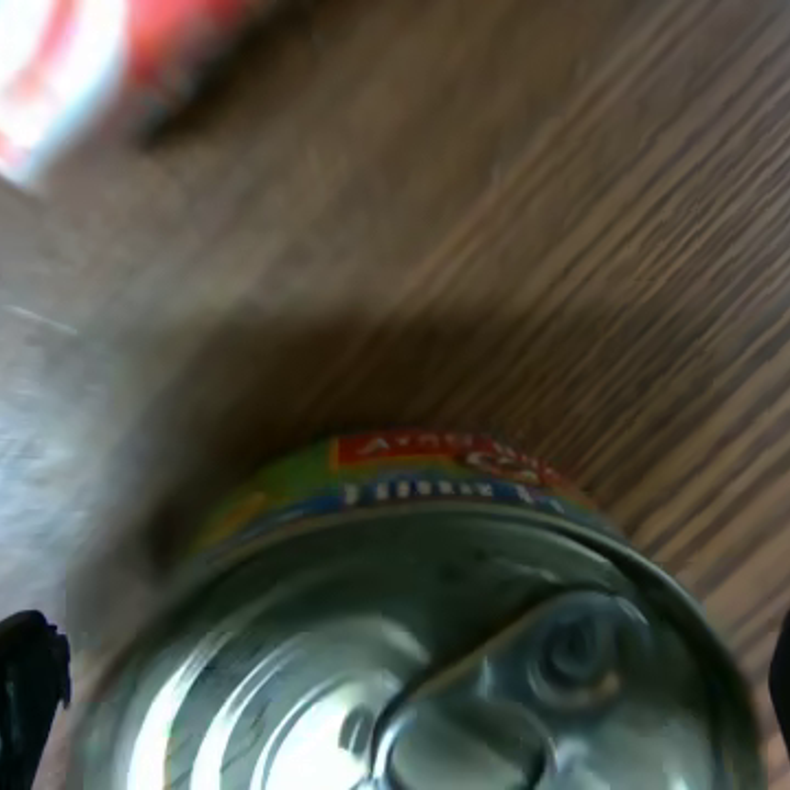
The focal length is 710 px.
the red-and-white packet at (44, 66) alignment move from the gripper's centerline (inches): left 1.2 and up 2.8
end effector tip to the pull-tab tin can at (407, 659) distance (inches): 0.8
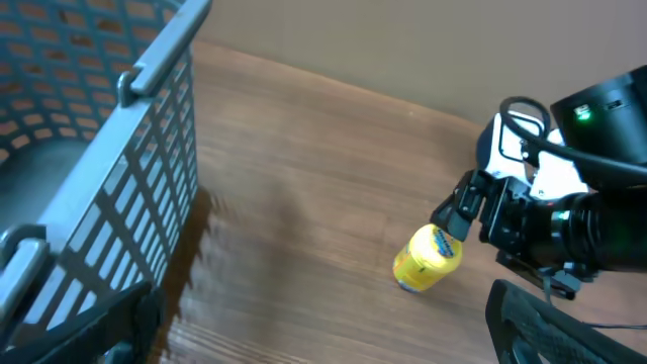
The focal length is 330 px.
end effector tip to the bottle at (428, 257) distance (inches): 11.6
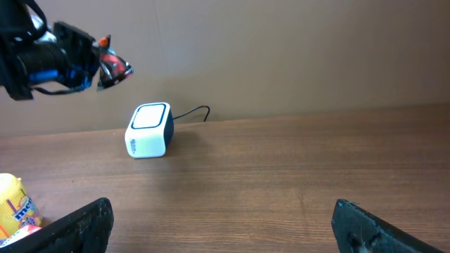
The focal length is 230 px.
end effector tip to the white scanner distance (inches): 16.8
